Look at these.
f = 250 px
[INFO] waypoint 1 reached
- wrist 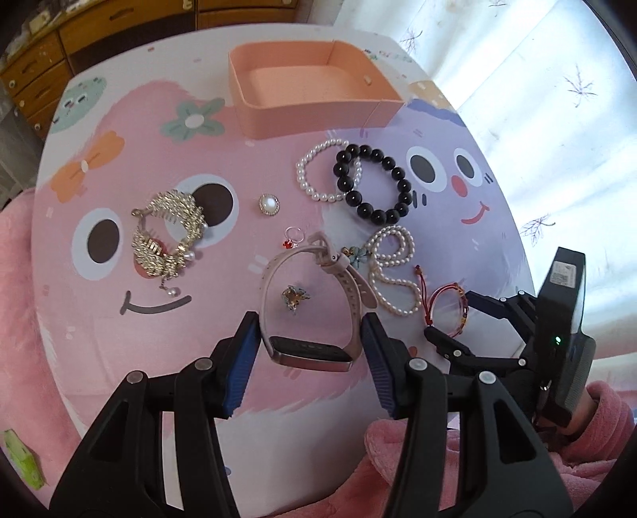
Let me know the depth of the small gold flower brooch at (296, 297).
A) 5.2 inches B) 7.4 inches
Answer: B
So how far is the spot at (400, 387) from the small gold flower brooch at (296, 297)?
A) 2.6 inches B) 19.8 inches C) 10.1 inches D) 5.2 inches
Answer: D
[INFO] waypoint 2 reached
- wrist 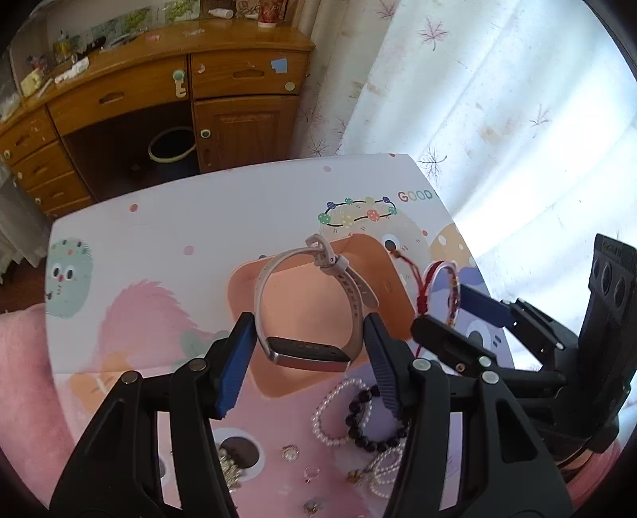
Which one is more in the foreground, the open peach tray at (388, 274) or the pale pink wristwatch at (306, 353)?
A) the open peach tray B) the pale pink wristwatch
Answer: B
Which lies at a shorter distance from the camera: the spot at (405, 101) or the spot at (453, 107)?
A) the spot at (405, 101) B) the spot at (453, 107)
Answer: B
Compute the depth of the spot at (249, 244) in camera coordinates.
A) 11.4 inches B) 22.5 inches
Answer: A
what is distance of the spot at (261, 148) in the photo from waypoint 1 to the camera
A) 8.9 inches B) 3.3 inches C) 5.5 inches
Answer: A
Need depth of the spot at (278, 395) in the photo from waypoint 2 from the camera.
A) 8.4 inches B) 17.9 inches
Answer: A
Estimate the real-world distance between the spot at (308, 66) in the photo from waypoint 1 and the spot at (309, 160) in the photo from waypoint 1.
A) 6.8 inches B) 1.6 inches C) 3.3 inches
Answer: A
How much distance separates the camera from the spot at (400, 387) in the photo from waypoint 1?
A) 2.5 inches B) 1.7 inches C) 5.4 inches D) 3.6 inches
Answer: A
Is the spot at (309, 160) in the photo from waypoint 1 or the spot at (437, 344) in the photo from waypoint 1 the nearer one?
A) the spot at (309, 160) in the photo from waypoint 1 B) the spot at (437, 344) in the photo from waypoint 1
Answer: B
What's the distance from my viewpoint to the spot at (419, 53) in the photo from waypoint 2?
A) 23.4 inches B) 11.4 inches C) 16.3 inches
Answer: B
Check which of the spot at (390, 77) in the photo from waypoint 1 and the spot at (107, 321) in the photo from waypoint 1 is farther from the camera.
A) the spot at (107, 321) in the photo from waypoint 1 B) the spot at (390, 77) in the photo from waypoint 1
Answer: B
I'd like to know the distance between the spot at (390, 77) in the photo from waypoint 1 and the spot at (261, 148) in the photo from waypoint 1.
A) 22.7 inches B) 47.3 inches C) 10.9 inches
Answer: C
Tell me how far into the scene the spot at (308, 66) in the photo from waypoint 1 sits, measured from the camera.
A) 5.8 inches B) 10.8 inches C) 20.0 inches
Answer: B
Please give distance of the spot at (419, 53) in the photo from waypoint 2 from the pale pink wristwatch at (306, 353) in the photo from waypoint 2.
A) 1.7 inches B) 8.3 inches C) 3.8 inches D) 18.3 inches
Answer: D
